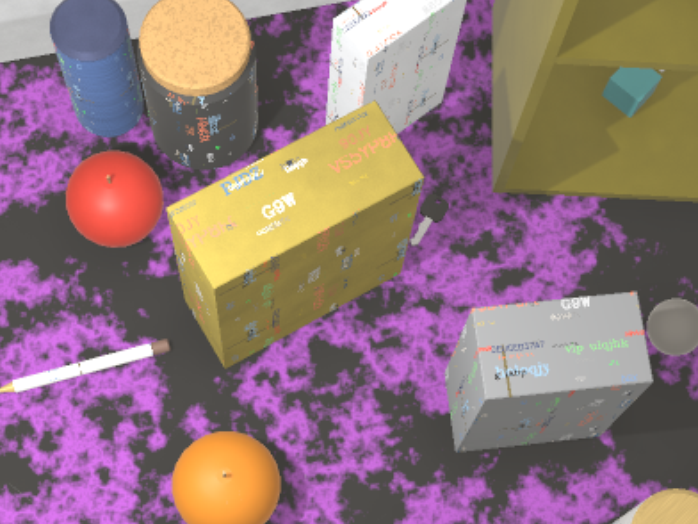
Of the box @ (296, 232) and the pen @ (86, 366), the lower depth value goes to the box.
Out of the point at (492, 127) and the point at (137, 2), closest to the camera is the point at (492, 127).
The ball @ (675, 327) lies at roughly 105.4 cm from the camera.
